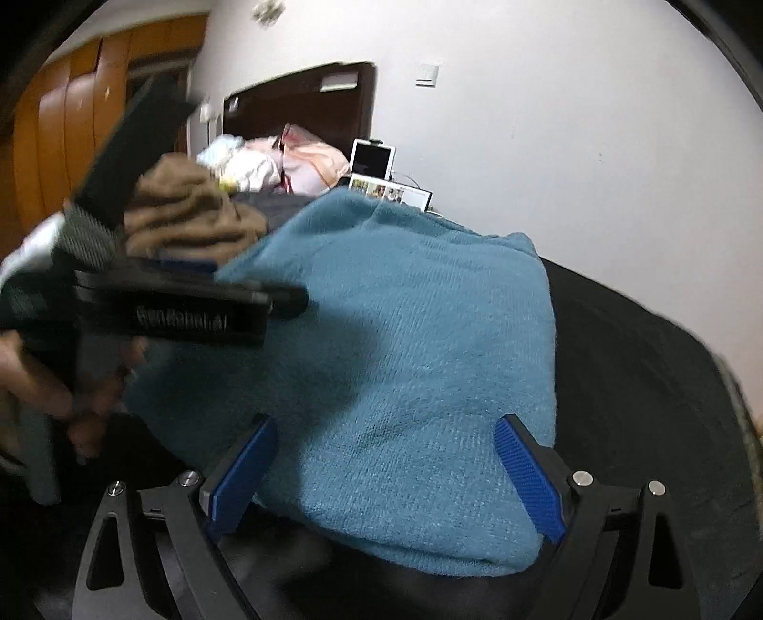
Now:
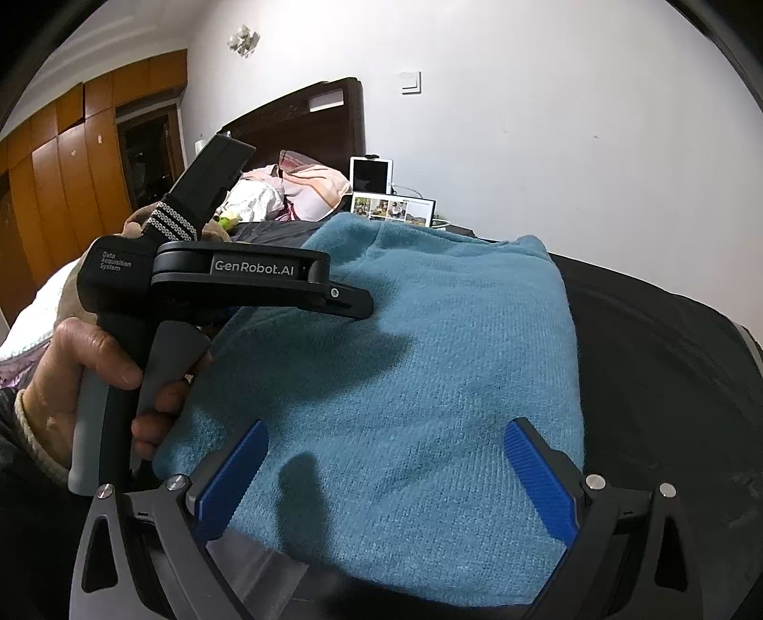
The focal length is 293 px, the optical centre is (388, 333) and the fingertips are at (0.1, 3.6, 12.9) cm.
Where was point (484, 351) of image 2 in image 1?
[469, 323]
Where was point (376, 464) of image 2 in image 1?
[358, 419]
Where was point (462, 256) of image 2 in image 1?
[453, 243]
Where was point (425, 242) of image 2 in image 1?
[419, 224]
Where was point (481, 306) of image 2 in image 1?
[469, 284]
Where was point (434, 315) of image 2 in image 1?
[423, 286]
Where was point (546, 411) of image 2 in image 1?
[525, 384]
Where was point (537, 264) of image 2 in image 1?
[525, 259]
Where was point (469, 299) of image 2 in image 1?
[458, 277]
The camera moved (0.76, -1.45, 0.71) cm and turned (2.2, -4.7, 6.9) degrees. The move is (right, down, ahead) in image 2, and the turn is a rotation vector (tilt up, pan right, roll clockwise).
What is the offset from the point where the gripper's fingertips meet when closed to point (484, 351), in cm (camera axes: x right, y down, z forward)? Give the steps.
Match in image 1: (469, 323)
Lens distortion: small
Without the rotation = (469, 323) rotated by (-2.2, 4.7, -6.9) degrees = (494, 323)
Shift in y = 323 − 351 = -28 px
Pixels from centre = 323 − 333 = -10 px
Depth = (focal length × move down − pixels from centre × move ahead) ÷ shift = (293 × (-1.45) − (-10) × 0.71) ÷ (-28) = (-424.85 − (-7.1)) ÷ (-28) = -417.75 ÷ (-28) = 14.9 cm
Right of the camera ≈ 5.1 cm
Down from the camera ≈ 0.9 cm
Offset = (right, down, depth) − fingertips = (5.1, 0.9, 14.9) − (0.1, 3.6, 12.9) = (5.0, -2.7, 2.0) cm
Is that point where the fingertips would close? no
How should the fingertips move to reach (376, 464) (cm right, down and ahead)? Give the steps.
Match in image 1: (358, 419)
Lens distortion: too large to triangulate
Depth by eye ≈ 11.5 cm
Right of the camera ≈ -0.5 cm
Down from the camera ≈ 5.5 cm
Offset = (right, down, depth) − fingertips = (-0.5, 5.5, 11.5) − (0.1, 3.6, 12.9) = (-0.6, 1.9, -1.4) cm
Is that point where the fingertips would close? maybe
